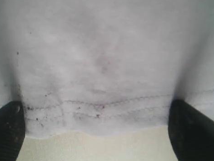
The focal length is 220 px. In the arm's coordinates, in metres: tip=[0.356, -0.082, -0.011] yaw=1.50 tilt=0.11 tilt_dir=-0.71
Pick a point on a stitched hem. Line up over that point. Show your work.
Stitched hem: at (97, 110)
Where the gripper would land: (95, 110)
Offset right in the picture: about 0.001 m
Offset up in the picture: about 0.001 m
Picture right, in the arm's axes = (cos(yaw), sin(yaw)) = (cos(1.50), sin(1.50)) = (0.071, 0.997)
Picture up, in the arm's axes = (-sin(yaw), cos(yaw)) = (-0.997, 0.071)
Move = offset right * picture right + offset up * picture up = 0.001 * (0.071, 0.997) + 0.001 * (-0.997, 0.071) = (-0.001, 0.001) m
Target = tip + move = (0.356, -0.082) + (-0.001, 0.001) = (0.355, -0.081) m
Length of the move = sqrt((-0.001)^2 + 0.001^2) = 0.001 m
Lined up to begin with (within 0.02 m)? 0.001 < 0.02, so yes
